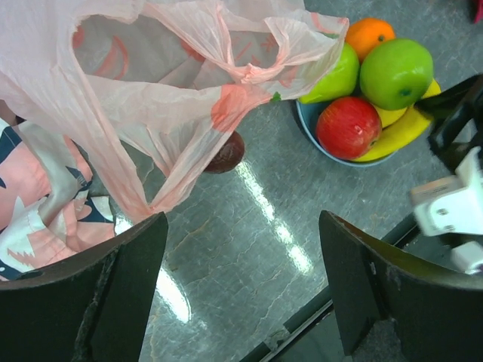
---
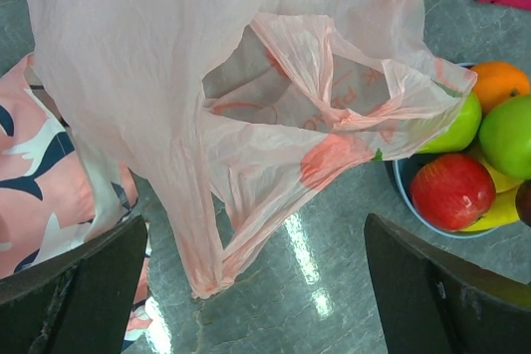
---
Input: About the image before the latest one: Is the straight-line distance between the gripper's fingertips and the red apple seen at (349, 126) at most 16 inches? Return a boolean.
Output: true
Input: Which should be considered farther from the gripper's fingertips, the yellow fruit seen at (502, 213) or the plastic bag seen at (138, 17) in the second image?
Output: the yellow fruit
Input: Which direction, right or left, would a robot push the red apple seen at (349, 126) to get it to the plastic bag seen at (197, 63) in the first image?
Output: left
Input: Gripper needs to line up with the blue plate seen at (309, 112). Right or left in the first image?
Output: right
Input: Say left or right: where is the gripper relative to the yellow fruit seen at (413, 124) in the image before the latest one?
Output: left
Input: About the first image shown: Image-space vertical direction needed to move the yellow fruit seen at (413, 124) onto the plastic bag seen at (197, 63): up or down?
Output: up
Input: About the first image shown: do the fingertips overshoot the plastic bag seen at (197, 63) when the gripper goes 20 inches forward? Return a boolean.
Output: true
